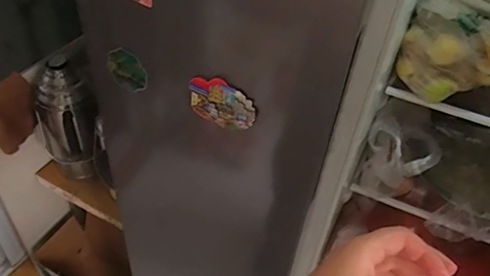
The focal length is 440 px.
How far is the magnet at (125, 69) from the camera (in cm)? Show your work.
Endpoints: (114, 49), (139, 91)
Actual span: about 7.4 cm
Apparent span = sqrt((139 - 114)^2 + (91 - 49)^2) = 49 px
Depth = focal length * actual span / apparent span = 440 * 7.4 / 49 = 66.4 cm
